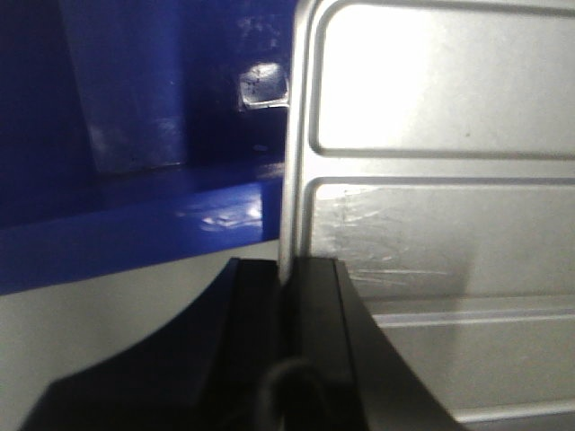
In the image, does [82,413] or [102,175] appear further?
[102,175]

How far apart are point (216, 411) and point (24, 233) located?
95 millimetres

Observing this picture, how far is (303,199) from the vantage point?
11.7cm

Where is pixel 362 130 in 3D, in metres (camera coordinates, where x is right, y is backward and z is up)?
(0.022, -0.115, 0.017)

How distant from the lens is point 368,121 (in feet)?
0.38

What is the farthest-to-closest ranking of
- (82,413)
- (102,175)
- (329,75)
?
(102,175)
(329,75)
(82,413)

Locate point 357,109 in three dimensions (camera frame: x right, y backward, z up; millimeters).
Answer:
(21, -114, 22)

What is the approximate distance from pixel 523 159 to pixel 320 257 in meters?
0.06

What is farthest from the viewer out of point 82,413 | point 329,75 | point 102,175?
point 102,175

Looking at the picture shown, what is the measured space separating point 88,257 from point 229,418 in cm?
8.6

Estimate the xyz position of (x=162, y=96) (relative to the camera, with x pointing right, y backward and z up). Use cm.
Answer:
(-7.9, -30.6, 6.8)

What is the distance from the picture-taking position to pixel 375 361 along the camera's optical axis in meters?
0.07

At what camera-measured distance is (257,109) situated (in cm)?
30.9

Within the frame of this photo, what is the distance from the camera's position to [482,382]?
0.14 metres

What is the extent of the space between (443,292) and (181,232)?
8.1 centimetres

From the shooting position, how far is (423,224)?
12.6 centimetres

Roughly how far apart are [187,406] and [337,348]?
0.103 ft

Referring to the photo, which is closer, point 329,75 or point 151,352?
point 151,352

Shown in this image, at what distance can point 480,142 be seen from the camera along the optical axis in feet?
0.40

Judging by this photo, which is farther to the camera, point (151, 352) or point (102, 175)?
point (102, 175)

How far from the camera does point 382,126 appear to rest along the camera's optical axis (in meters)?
0.12

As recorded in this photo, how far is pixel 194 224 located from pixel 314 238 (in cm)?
3.8

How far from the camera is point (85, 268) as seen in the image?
136 millimetres
